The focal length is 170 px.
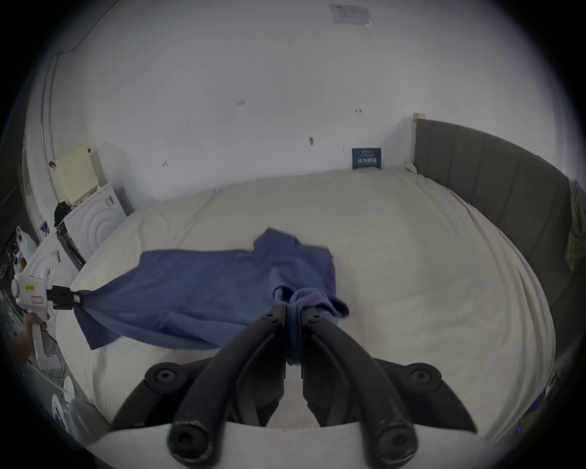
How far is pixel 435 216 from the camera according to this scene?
1.349 ft

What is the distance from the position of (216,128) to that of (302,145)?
0.500 meters

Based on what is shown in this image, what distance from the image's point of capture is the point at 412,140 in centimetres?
73.0

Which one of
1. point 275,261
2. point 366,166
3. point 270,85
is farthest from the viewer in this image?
point 366,166

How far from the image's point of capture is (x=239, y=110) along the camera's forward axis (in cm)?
74.9

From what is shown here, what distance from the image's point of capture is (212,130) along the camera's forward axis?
0.810 m

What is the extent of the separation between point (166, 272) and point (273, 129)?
82.8cm

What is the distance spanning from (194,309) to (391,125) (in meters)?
1.162

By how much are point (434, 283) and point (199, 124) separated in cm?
122.6

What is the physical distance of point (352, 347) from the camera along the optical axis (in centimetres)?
6.2

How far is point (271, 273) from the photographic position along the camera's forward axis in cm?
33.8

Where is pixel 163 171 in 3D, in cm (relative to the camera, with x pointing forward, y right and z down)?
(95.1, -91.6, -44.5)

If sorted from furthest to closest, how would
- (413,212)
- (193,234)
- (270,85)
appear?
(270,85) > (193,234) > (413,212)

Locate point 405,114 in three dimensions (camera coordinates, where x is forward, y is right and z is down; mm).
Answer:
(689, 635, -682)

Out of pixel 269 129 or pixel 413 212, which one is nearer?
pixel 413 212

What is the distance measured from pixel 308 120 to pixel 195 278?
876 millimetres

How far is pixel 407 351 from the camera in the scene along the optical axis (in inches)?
7.48

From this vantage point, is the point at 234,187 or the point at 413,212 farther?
the point at 234,187

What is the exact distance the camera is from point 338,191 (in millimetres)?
653

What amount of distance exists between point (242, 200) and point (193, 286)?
451 mm

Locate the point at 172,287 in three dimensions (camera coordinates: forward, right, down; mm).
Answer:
(353, -301, 131)

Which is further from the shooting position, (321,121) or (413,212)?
(321,121)

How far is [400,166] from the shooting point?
33.52 inches
